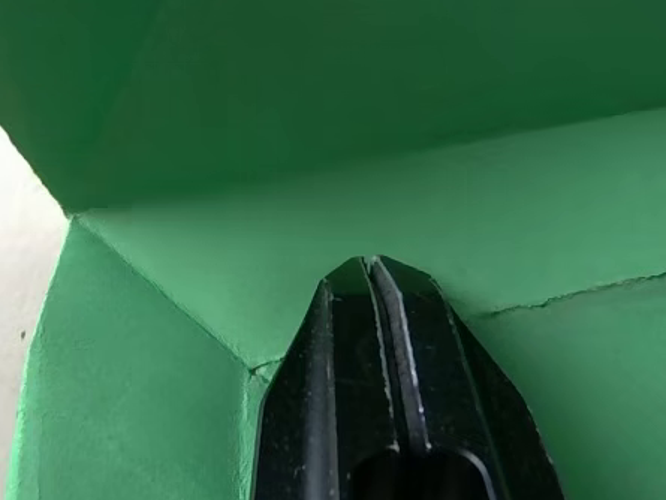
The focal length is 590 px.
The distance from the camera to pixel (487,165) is 112 mm.
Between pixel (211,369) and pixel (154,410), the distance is 10 mm.
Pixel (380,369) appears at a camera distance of 66 mm.
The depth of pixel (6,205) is 112 mm.
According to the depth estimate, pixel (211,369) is 91 mm from the camera.
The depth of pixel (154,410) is 86 mm.
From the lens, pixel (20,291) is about 103 mm away.
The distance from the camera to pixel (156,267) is 101 mm.
